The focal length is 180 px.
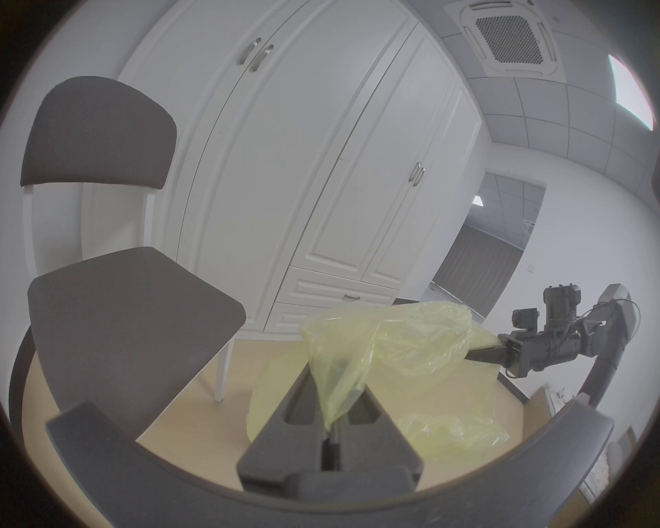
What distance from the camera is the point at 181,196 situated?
41.0 centimetres

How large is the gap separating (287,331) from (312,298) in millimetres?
225

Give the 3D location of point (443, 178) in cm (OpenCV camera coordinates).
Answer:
(64.1, -48.9, 84.2)

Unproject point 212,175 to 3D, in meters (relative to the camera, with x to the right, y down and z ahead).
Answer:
(-0.340, -0.259, 0.428)

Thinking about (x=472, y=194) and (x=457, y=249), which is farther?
(x=457, y=249)

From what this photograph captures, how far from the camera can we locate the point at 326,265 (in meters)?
0.767

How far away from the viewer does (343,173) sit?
1.983ft

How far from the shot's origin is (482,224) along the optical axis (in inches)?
188.59

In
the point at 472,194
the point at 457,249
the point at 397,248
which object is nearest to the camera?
the point at 397,248

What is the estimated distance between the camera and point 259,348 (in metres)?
0.773

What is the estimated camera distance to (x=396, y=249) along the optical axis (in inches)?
36.63

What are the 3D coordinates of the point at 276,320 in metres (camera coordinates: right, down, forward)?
(-0.248, 0.258, 0.791)

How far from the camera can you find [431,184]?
823 millimetres

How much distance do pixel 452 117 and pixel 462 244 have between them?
6163mm

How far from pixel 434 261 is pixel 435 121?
79.94 inches

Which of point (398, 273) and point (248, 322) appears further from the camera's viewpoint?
point (398, 273)

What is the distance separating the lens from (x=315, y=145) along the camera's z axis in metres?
0.515

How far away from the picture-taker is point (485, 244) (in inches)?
193.43

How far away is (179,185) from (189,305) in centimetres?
36.2

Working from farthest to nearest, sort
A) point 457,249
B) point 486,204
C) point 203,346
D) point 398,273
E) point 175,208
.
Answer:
1. point 457,249
2. point 486,204
3. point 398,273
4. point 175,208
5. point 203,346

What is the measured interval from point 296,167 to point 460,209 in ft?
8.169

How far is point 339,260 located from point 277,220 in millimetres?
328

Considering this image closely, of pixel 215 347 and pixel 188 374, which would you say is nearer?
pixel 188 374
